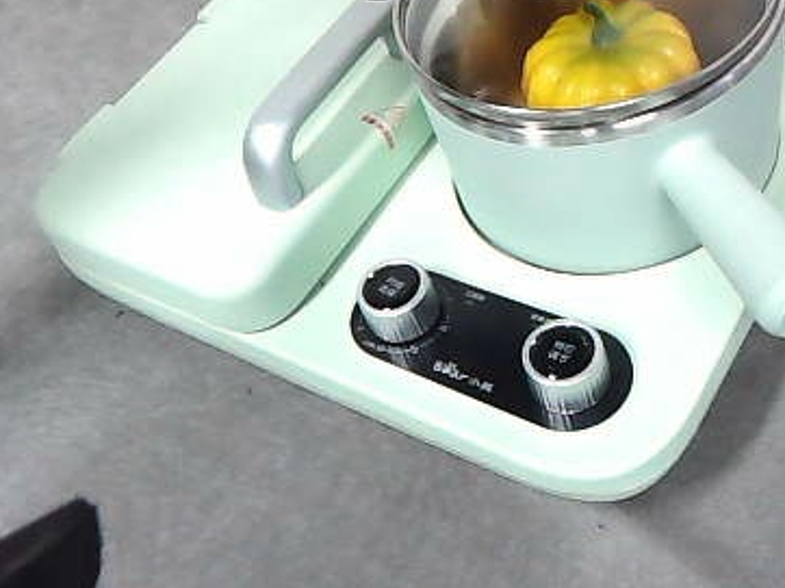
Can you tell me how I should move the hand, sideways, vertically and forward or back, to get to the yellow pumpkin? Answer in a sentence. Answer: The fingertips will meet the yellow pumpkin after a gripper-frame move of 6.6 cm to the right, 1.4 cm up and 34.2 cm forward.
